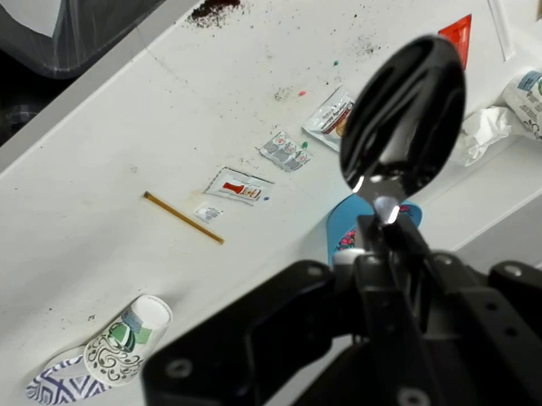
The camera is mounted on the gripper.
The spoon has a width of 0.06 m.
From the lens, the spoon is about 0.15 m away.
